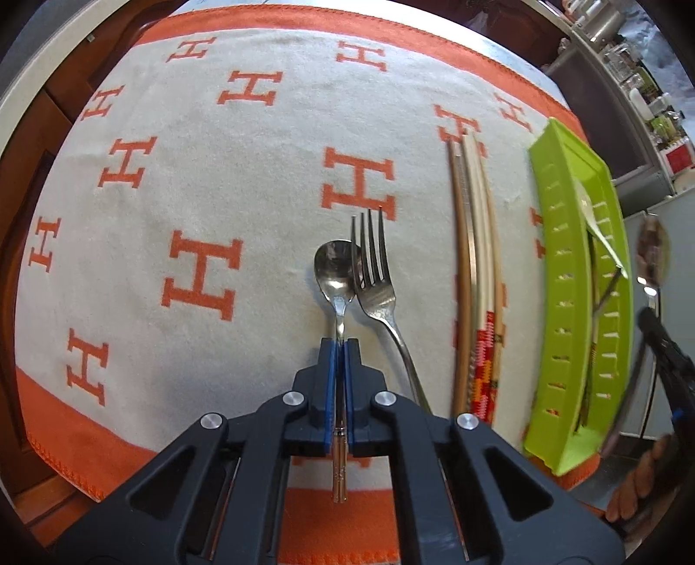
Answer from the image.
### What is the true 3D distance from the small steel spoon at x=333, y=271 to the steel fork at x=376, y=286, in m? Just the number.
0.024

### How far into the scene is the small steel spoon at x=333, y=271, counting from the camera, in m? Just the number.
0.141

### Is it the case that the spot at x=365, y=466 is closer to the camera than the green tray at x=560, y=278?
Yes.

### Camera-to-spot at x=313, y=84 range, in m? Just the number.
0.172

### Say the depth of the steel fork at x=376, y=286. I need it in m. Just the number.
0.140

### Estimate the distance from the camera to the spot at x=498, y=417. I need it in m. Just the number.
0.146

